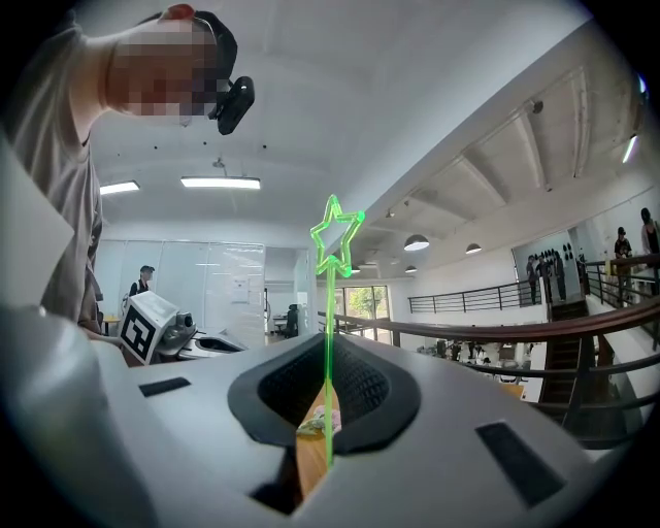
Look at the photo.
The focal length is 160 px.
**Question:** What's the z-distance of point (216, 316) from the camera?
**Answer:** about 229.8 cm

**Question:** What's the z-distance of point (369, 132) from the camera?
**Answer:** about 145.6 cm

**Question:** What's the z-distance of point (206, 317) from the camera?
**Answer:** about 222.6 cm

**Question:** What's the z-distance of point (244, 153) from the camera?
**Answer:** about 209.7 cm

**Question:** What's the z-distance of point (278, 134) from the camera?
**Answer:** about 192.9 cm

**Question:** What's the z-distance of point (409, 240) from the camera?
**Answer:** about 274.7 cm

